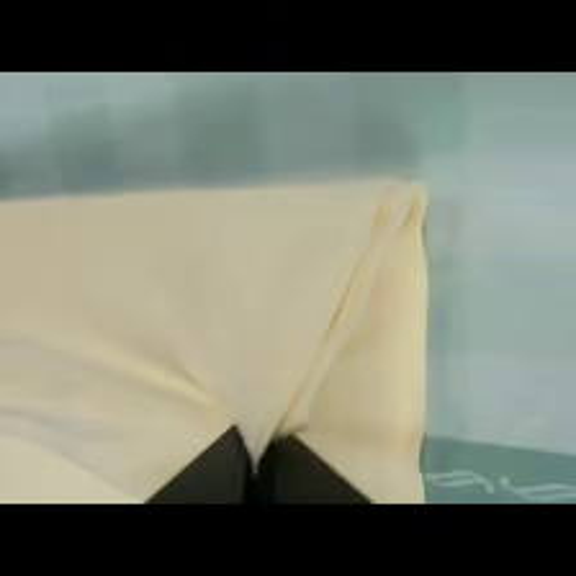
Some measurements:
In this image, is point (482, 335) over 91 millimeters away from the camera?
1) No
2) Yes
2)
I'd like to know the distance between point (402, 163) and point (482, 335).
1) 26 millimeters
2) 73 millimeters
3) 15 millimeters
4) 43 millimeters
2)
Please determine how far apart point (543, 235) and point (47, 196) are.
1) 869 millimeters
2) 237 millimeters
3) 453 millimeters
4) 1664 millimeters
2)
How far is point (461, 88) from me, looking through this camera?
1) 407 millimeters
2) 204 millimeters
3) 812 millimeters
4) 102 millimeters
2)
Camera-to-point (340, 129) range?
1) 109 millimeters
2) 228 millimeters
2)
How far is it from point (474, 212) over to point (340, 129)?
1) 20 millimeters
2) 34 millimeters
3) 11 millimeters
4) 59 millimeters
4)
